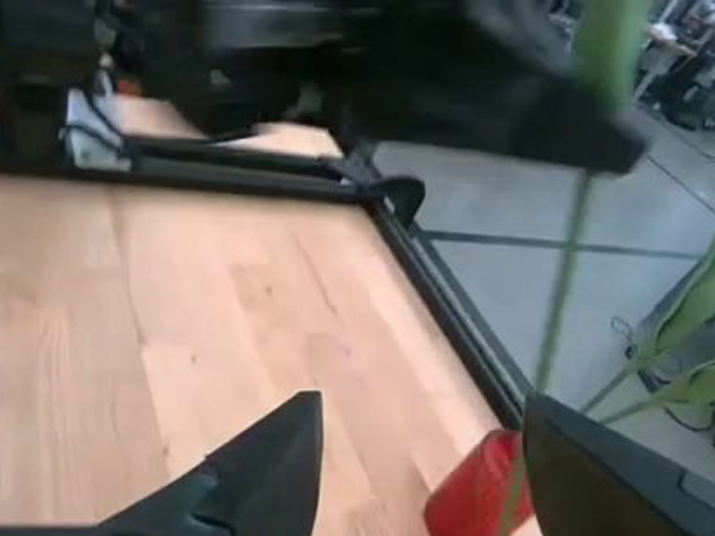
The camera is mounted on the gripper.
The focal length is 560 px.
(1) Lateral offset, tool tip to the green leaf at pixel (x=684, y=326)? Measure in cm. Answer in a sentence.
Solution: My estimate is 16.7cm right.
(2) From where this photo was taken, how far away is the green leaf at pixel (x=684, y=326)? Measure in cm. Tell me briefly.
Solution: Maybe 31.8cm.
